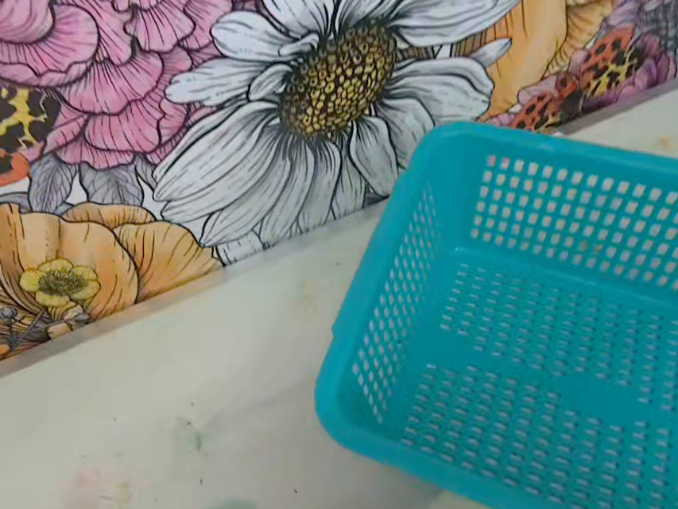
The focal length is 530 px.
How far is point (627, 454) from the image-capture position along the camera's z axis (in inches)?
14.90

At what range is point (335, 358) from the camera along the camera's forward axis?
0.328 meters

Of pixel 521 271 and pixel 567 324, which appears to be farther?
pixel 521 271

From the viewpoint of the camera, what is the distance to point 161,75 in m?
0.379

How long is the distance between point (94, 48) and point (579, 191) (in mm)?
355

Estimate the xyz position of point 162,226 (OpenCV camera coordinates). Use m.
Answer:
(-0.155, -0.022, 0.465)

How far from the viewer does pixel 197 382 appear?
1.448 ft

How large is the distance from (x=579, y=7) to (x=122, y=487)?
53.6 cm

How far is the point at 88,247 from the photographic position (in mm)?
449

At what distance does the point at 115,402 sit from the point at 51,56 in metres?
0.252

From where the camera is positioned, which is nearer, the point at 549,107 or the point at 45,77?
the point at 45,77

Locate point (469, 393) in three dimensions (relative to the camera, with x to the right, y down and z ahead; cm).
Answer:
(10.0, 10.2, 41.5)

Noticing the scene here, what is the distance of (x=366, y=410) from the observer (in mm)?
363

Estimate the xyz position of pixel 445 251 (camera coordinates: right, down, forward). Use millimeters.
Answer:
(92, 0, 481)

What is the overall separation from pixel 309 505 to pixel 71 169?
29.1 centimetres

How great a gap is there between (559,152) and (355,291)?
0.185m

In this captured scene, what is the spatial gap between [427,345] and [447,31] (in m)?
0.237

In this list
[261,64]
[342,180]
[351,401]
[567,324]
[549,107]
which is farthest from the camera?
[549,107]

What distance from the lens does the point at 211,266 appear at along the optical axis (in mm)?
525

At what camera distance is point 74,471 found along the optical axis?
1.324 feet

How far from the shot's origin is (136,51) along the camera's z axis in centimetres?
36.2

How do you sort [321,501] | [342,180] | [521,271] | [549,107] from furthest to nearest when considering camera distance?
1. [549,107]
2. [342,180]
3. [521,271]
4. [321,501]
